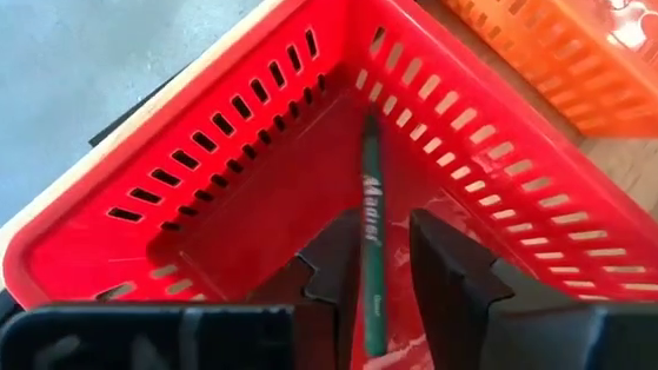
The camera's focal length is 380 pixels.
sideways + vertical offset from gripper axis to the teal stick
Use centimeters. 0.4 to the left; 1.5 down
What is the remaining forward travel for the fingers to reach the teal stick, in centimeters? Digits only. 1.5
